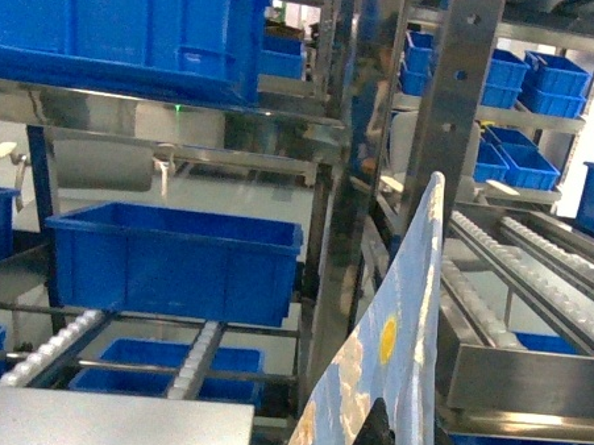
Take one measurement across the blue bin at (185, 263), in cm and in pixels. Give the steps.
Actual size ≈ 44.0 cm
Opposite edges: (57, 250), (294, 275)
Size in pixels = √((294 − 57)² + (275 − 250)²) = 238 px
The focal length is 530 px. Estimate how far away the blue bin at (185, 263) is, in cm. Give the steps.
Distance from the camera = focal length × actual size ÷ size in pixels = 530 × 44.0 ÷ 238 = 98.0 cm
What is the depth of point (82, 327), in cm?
96.2
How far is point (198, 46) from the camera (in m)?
0.45
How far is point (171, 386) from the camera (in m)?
0.80
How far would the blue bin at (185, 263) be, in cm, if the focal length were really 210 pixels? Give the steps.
Distance from the camera = focal length × actual size ÷ size in pixels = 210 × 44.0 ÷ 238 = 38.8 cm
